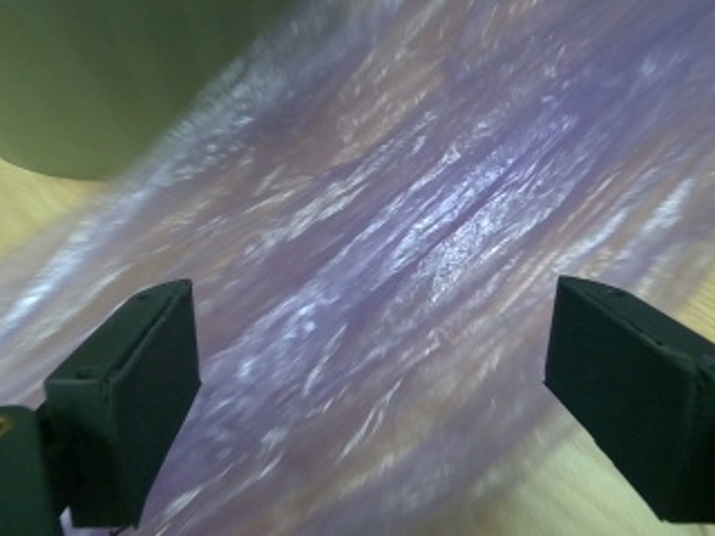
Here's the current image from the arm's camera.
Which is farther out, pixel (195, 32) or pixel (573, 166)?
Pixel (573, 166).
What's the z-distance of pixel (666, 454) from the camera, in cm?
6.9 cm.
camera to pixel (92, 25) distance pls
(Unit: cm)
11.1 cm.
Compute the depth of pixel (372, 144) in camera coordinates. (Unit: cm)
17.1 cm.
